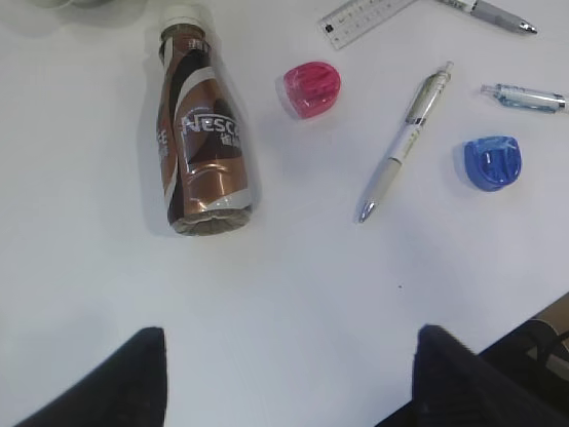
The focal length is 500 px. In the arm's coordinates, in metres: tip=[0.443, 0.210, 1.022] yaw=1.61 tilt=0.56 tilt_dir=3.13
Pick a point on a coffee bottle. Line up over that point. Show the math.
Coffee bottle: pixel (202, 164)
Spot straight below the gripper: (275, 339)
Error right in the image ~ -0.050 m
Error up in the image ~ 0.111 m
Image right, in the arm's axes = (cos(yaw), sin(yaw)) = (cos(1.61), sin(1.61)) = (-0.039, 0.999)
Image up, in the arm's axes = (-sin(yaw), cos(yaw)) = (-0.999, -0.039)
Move = error right * image right + error up * image up = -0.050 * (-0.039, 0.999) + 0.111 * (-0.999, -0.039) = (-0.109, -0.054) m
Target = tip + move = (0.443, 0.210) + (-0.109, -0.054) = (0.334, 0.156) m
Distance to move = sqrt((-0.109)**2 + (-0.054)**2) = 0.122 m
Lined up to begin with (within 0.02 m)? 0.122 >= 0.02, so no
